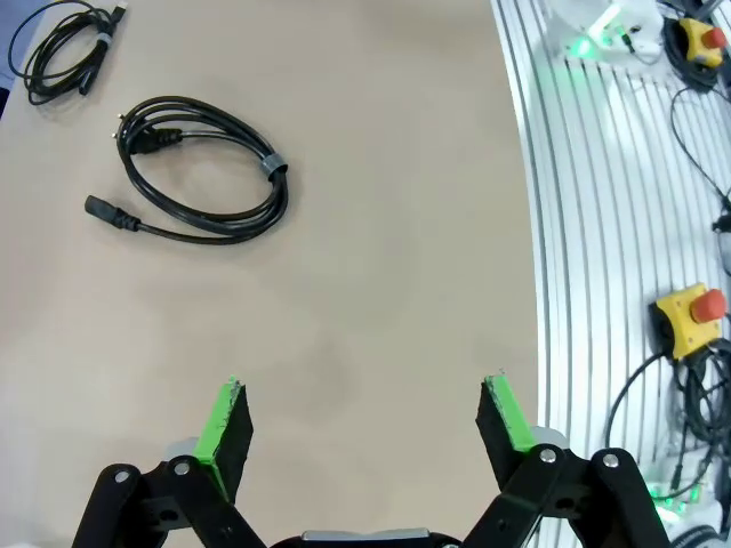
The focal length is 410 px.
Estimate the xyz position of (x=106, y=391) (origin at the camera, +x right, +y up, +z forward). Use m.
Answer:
(-0.223, -0.094, 0.305)

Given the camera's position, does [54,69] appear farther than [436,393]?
Yes

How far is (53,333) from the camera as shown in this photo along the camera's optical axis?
0.311 metres

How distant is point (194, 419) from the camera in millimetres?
303

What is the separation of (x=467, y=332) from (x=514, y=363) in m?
0.046

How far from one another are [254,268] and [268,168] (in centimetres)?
8.0

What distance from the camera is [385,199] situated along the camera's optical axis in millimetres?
326

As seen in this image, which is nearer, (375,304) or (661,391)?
(375,304)

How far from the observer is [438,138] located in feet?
1.095

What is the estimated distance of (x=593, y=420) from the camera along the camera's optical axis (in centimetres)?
44.3

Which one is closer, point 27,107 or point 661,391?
point 27,107

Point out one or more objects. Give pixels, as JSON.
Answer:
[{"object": "tied cable", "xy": [200, 184]}]

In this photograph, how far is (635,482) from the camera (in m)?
0.078

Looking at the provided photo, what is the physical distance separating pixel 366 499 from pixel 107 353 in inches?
9.79

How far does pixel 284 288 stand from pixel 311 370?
66mm

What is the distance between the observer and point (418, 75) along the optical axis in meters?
0.343

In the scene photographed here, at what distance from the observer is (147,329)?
31.2 cm

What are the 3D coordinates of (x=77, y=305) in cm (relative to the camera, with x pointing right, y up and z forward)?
(-26.0, -2.1, 31.5)
